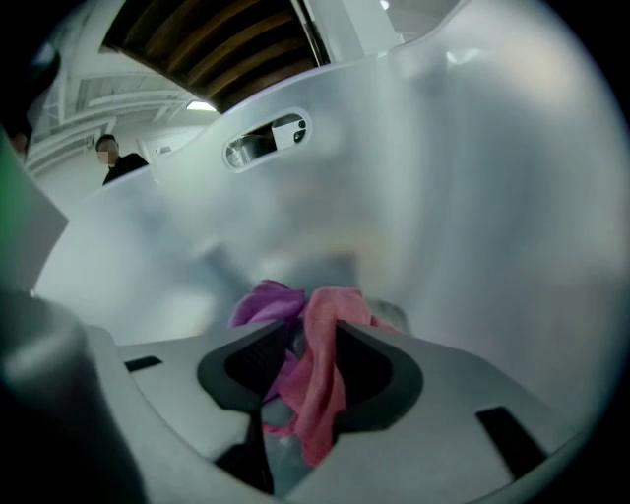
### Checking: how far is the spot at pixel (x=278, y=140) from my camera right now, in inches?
approximately 36.0 inches

